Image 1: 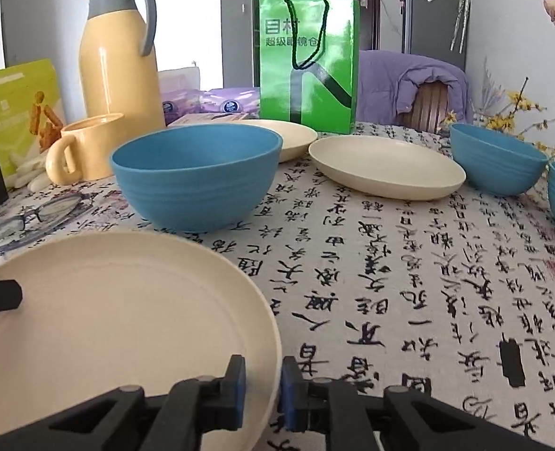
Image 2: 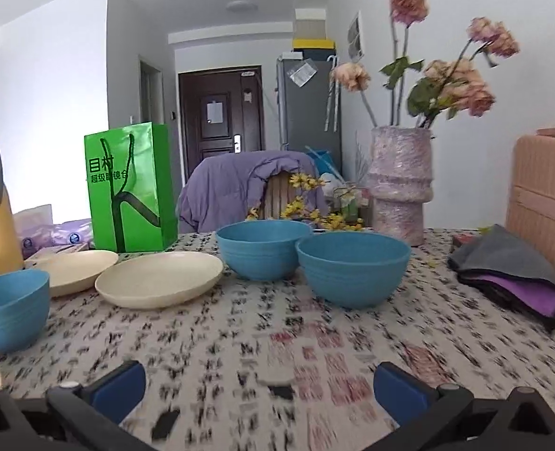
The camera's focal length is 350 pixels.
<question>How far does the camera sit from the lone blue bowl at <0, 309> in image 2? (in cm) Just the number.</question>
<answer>28.9</answer>
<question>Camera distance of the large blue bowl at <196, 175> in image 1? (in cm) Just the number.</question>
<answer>23.9</answer>
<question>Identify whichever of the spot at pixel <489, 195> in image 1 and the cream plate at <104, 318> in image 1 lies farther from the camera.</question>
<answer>spot at pixel <489, 195> in image 1</answer>
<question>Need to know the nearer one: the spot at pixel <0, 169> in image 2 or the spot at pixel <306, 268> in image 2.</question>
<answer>spot at pixel <306, 268> in image 2</answer>
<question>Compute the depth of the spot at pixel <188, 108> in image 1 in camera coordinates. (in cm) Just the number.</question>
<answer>70.8</answer>
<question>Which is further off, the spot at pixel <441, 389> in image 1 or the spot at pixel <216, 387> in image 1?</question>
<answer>spot at pixel <441, 389> in image 1</answer>
